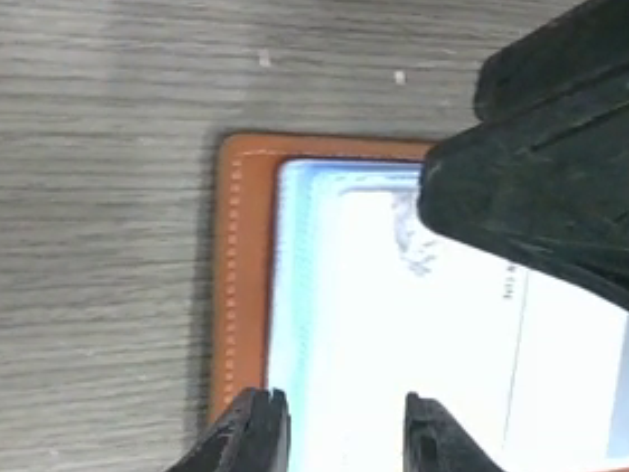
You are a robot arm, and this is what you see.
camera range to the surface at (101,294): 0.199 m
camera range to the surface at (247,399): 0.145 m
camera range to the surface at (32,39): 0.183 m
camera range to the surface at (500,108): 0.170 m
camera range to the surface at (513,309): 0.235 m
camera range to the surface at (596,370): 0.252 m
